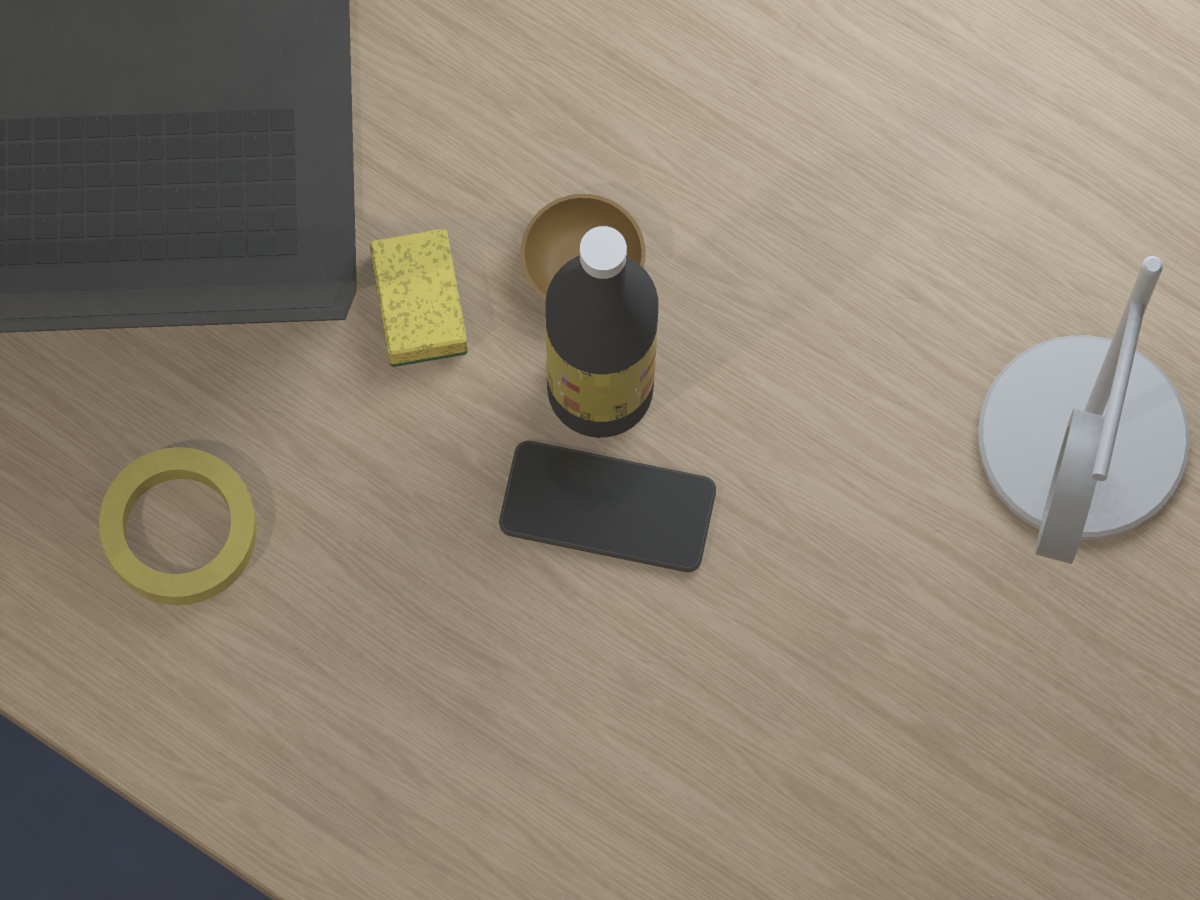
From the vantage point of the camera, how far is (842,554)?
2.99 meters

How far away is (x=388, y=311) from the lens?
9.846 ft

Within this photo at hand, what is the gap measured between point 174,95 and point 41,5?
12.1 cm

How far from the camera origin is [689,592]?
9.770 feet

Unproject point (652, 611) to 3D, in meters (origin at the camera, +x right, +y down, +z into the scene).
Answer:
(0.037, 0.113, 2.974)

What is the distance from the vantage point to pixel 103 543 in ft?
9.71

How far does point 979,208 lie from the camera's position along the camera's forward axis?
3.06 metres

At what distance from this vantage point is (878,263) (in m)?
3.05

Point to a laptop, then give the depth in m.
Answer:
[175, 163], 3.052 m

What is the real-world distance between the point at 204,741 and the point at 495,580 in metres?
0.23

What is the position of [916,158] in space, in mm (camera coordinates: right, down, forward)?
(229, -211, 3070)

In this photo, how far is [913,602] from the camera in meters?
2.98

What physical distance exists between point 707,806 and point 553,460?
0.27 m

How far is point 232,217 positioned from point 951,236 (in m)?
0.52

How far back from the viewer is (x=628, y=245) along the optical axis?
303.7 centimetres

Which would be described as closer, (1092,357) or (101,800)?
(1092,357)

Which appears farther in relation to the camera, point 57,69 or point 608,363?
point 57,69
